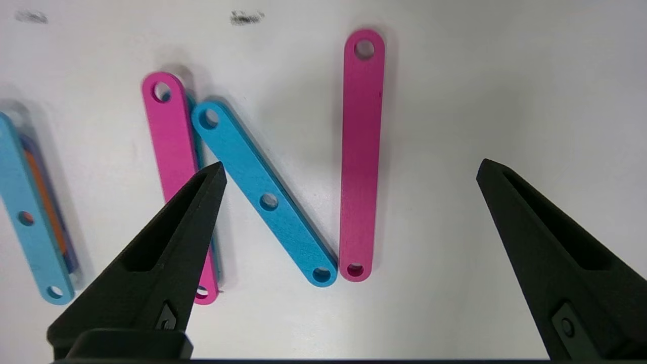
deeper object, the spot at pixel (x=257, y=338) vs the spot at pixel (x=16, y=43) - the spot at pixel (x=257, y=338)
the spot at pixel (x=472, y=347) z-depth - 199 millimetres
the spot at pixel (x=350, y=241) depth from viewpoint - 174 millimetres
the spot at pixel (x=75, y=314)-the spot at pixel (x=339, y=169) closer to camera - the spot at pixel (x=75, y=314)
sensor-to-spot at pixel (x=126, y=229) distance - 192 millimetres
